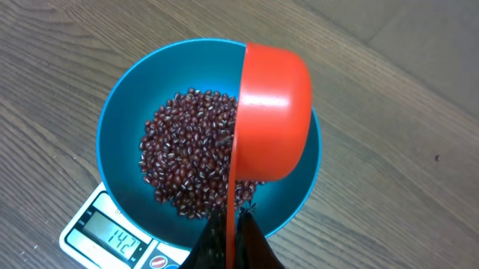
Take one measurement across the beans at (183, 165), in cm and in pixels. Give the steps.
Real span ≈ 12.2 cm
Opposite edges: (178, 215), (192, 88)
Apparent span = √((192 - 178)² + (215 - 88)²) = 128 px
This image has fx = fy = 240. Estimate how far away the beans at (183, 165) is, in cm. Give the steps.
Distance from the camera = focal length · real span / apparent span = 240 · 12.2 / 128 = 22.9 cm
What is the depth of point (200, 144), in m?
0.222
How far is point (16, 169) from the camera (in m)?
0.244
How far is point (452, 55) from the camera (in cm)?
32.1
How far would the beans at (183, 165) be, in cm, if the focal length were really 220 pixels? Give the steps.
Distance from the camera = focal length · real span / apparent span = 220 · 12.2 / 128 = 21.0 cm
